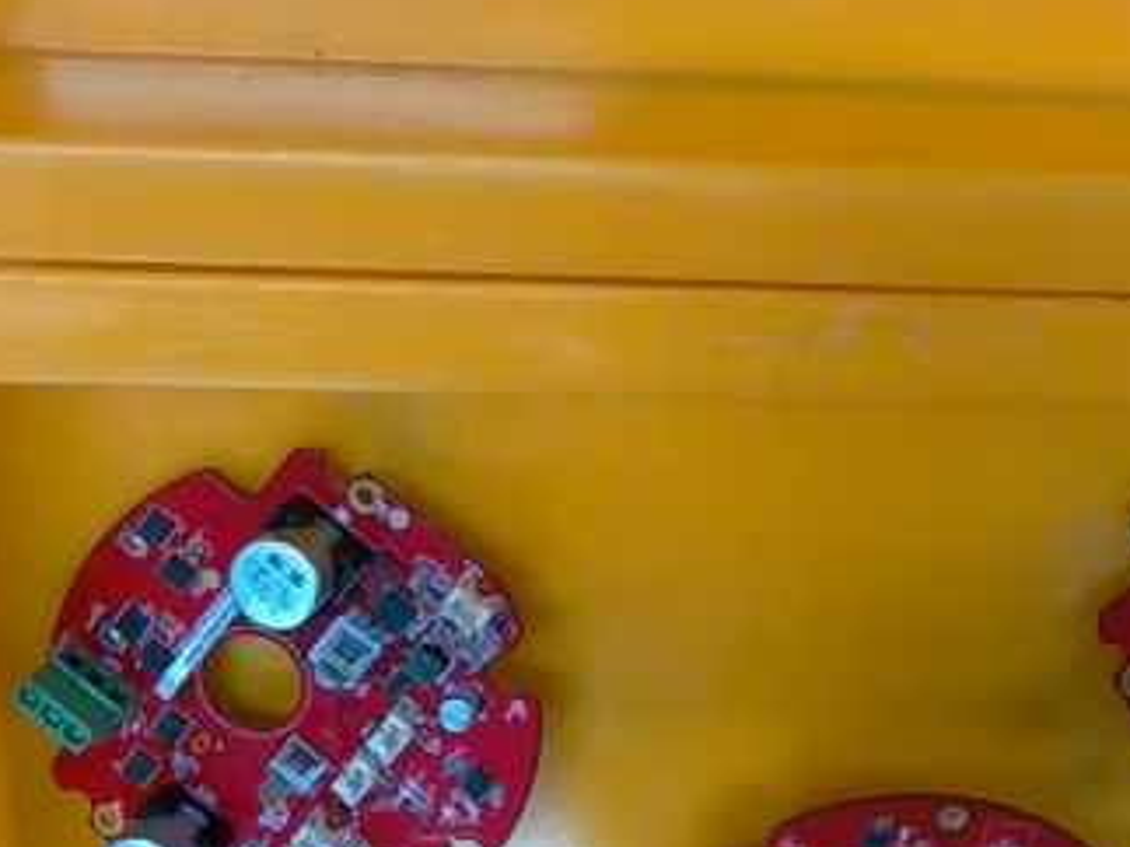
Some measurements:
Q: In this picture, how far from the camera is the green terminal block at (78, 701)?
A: about 0.241 meters
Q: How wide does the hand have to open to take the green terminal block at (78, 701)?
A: about 0.017 meters
